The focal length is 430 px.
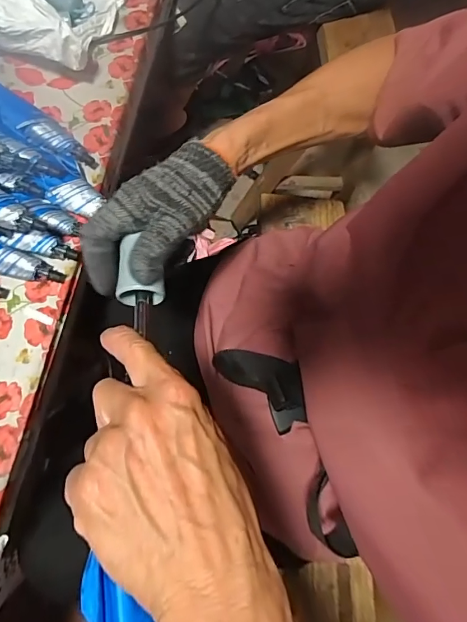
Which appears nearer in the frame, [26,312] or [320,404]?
[320,404]

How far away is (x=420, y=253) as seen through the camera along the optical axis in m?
0.312

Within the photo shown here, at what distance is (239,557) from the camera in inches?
9.22

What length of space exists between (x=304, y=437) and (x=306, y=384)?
7.4cm

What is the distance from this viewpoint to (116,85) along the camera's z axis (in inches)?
22.25

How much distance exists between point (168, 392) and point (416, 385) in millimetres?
166

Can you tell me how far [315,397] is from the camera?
14.73 inches

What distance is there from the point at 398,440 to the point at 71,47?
21.78 inches

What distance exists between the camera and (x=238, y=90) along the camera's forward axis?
139.5 cm

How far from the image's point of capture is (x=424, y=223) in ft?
1.023

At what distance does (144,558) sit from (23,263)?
0.374m

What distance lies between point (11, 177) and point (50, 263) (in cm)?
12.2

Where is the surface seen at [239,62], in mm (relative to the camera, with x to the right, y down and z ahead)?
(25, -898, 1376)

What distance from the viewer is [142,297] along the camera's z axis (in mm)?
326

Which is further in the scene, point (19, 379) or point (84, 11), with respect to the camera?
point (84, 11)

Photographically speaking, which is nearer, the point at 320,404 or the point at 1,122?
the point at 320,404

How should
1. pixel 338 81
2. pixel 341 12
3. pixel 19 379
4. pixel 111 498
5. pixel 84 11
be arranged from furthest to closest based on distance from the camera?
pixel 341 12, pixel 84 11, pixel 19 379, pixel 338 81, pixel 111 498

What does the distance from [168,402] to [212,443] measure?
30mm

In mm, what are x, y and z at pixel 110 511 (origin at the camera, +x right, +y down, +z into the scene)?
(-62, 90, 228)

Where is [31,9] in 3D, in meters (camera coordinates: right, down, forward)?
(-0.270, -0.404, 0.453)

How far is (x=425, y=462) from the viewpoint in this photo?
31.4cm

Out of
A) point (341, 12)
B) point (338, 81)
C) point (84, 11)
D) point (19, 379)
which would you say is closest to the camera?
point (338, 81)

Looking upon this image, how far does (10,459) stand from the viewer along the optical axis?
493 millimetres
